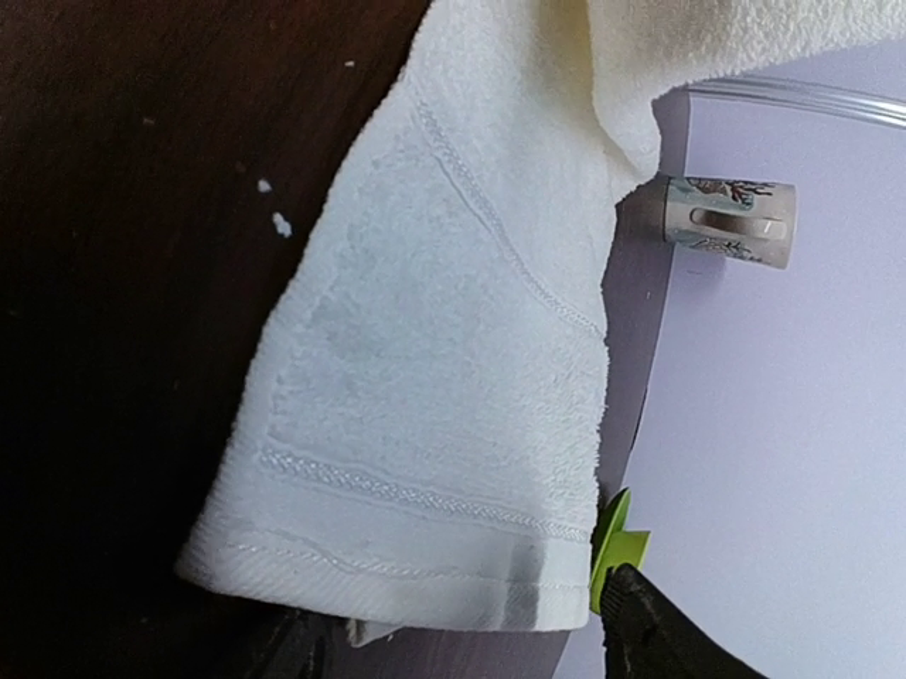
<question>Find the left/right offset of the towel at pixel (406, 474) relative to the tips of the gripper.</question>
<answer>1.3 centimetres left</answer>
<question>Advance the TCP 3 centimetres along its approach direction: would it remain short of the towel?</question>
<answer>no</answer>
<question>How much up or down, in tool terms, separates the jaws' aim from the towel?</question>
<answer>2.0 centimetres up</answer>
